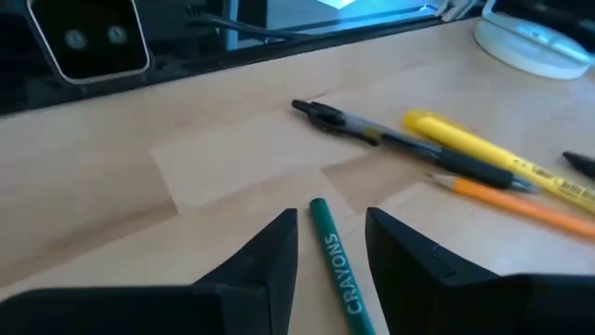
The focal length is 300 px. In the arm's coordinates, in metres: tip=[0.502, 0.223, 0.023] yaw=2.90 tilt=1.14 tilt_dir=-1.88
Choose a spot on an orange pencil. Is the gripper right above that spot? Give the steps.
Orange pencil: at (463, 186)
Going straight down, the gripper lands at: (320, 249)
Gap right in the image ~ 0.077 m
Gap up in the image ~ 0.040 m
Image right, in the arm's axes = (cos(yaw), sin(yaw)) = (cos(2.90), sin(2.90)) = (-0.971, 0.239)
Image up, in the arm's axes = (-sin(yaw), cos(yaw)) = (-0.239, -0.971)
Move = gap right * image right + gap up * image up = 0.077 * (-0.971, 0.239) + 0.040 * (-0.239, -0.971) = (-0.084, -0.020) m
Goal = tip + move = (0.502, 0.223) + (-0.084, -0.020) = (0.418, 0.203) m
Length of the move = sqrt((-0.084)**2 + (-0.020)**2) = 0.086 m
Lined up (within 0.02 m)? 0.086 >= 0.02, so no
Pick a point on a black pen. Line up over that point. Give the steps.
Black pen: at (331, 120)
Going straight down, the gripper lands at: (320, 249)
Gap right in the image ~ 0.007 m
Gap up in the image ~ 0.079 m
Image right, in the arm's axes = (cos(yaw), sin(yaw)) = (cos(2.90), sin(2.90)) = (-0.971, 0.239)
Image up, in the arm's axes = (-sin(yaw), cos(yaw)) = (-0.239, -0.971)
Move = gap right * image right + gap up * image up = 0.007 * (-0.971, 0.239) + 0.079 * (-0.239, -0.971) = (-0.026, -0.075) m
Goal = tip + move = (0.502, 0.223) + (-0.026, -0.075) = (0.476, 0.148) m
Length of the move = sqrt((-0.026)**2 + (-0.075)**2) = 0.079 m
Lined up before the move (within 0.02 m)? 0.079 >= 0.02, so no
